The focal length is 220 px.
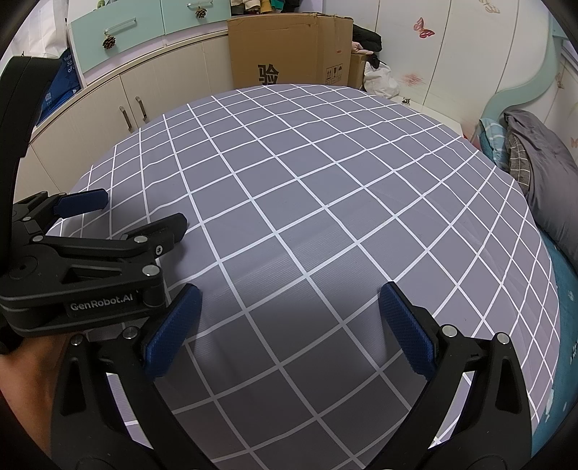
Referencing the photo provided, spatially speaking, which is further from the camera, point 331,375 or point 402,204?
point 402,204

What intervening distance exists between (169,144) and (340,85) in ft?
2.864

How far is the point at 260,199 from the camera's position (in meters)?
0.153

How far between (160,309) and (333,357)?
82mm

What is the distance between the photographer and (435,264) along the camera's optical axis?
12.0cm

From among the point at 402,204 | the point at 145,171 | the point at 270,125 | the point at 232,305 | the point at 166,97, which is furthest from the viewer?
the point at 166,97

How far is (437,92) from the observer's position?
92.2 centimetres

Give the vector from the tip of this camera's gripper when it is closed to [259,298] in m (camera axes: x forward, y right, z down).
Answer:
(-0.018, -0.017, 0.002)

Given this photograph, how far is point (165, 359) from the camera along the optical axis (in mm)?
62

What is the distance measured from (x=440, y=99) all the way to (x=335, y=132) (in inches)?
50.88

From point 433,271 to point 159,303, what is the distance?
5.86 inches

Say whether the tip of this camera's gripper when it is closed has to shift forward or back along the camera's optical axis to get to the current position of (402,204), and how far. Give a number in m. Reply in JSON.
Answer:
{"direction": "forward", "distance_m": 0.021}

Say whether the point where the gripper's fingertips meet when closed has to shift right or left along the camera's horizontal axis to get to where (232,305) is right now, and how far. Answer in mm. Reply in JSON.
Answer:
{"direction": "left", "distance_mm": 32}

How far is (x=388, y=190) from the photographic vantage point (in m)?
0.159

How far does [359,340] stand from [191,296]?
86 millimetres

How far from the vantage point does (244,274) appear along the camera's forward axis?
0.391ft

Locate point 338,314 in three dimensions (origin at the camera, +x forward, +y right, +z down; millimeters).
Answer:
(106, 25, 47)

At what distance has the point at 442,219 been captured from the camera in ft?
0.465

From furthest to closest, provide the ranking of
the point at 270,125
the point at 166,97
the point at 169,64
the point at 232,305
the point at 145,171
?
the point at 166,97 > the point at 169,64 > the point at 270,125 > the point at 145,171 > the point at 232,305

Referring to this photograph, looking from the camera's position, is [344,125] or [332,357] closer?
[332,357]

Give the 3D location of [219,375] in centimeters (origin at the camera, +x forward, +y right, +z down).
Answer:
(8.5, -3.5, 7.3)

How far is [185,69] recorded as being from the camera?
0.647 metres

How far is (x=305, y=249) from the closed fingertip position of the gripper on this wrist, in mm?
23

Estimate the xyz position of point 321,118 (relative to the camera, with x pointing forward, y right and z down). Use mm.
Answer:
(224, 34, -116)

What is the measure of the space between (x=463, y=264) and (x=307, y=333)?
4.56 inches

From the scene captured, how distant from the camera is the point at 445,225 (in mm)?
138

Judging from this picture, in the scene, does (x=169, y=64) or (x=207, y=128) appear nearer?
(x=207, y=128)
